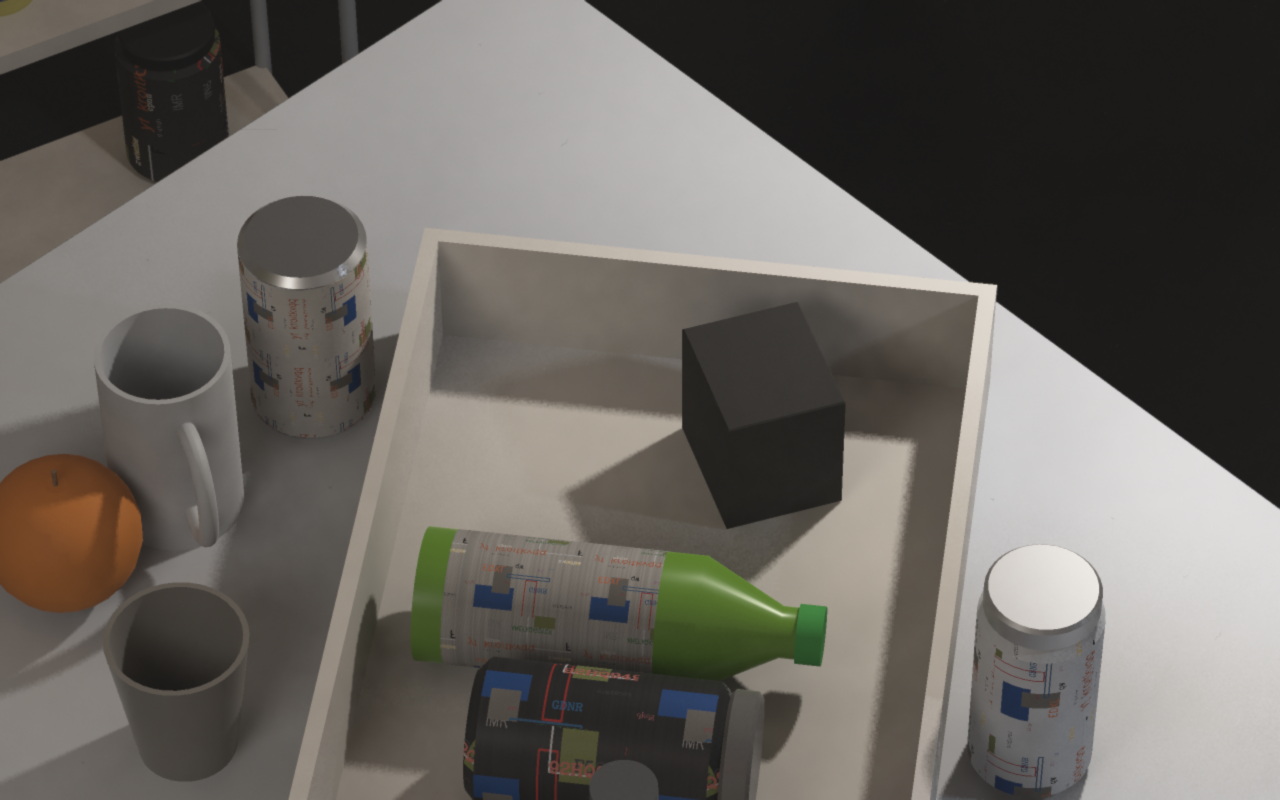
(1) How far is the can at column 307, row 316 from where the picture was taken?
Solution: about 2.54 meters
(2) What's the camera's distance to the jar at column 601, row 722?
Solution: about 2.39 meters
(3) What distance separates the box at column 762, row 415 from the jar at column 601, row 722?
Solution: about 0.21 meters
